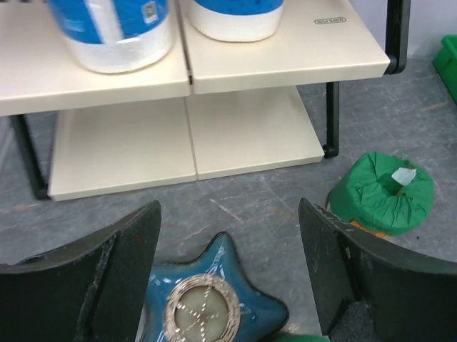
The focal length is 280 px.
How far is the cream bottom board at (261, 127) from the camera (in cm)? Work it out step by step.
True size ≈ 22.6 cm
Edges: (192, 138), (310, 120)
Apparent size = √((310 − 192)² + (138 − 120)²) = 119 px
Distance from the camera = focal length × true size / apparent size = 280 × 22.6 / 119 = 53.2 cm
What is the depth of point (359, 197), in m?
0.371
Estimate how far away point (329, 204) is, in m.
0.476
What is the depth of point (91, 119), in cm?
50.0
